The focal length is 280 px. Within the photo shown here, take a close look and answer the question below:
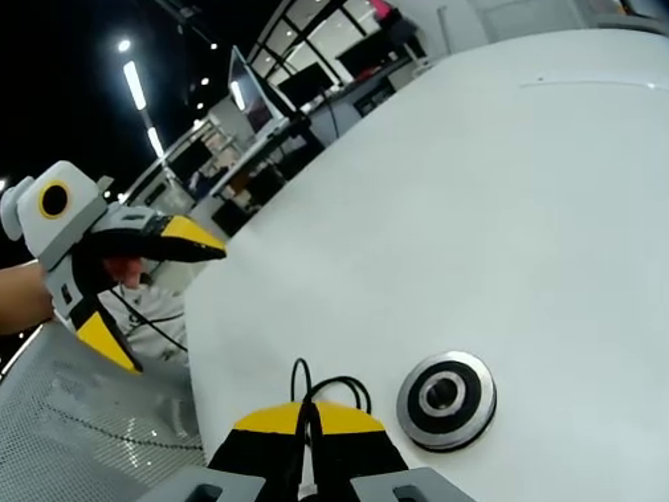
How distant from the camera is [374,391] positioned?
0.136m

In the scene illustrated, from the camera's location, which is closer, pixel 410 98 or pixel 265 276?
pixel 265 276

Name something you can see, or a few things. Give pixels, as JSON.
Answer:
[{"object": "thin black rubber ring", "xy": [331, 384]}]

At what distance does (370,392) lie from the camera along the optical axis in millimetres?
137

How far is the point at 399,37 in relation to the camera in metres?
1.670

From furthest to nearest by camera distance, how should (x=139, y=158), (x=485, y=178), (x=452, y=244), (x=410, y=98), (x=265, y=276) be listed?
(x=139, y=158) > (x=410, y=98) > (x=265, y=276) > (x=485, y=178) > (x=452, y=244)

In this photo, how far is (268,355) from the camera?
20.9 centimetres

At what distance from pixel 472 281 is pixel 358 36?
338.1cm

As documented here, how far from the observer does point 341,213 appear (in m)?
0.321

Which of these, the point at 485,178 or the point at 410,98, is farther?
the point at 410,98

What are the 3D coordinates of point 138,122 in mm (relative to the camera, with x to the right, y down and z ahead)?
(-2603, -1802, 2819)

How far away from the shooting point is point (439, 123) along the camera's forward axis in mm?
356

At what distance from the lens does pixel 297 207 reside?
1.428 ft

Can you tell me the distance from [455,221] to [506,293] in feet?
0.261

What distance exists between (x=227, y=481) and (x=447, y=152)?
1.062 feet

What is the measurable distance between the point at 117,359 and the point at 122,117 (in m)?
3.827

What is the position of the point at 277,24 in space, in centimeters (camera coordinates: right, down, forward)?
(-67.8, -311.2, 283.5)

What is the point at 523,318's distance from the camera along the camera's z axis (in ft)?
0.373
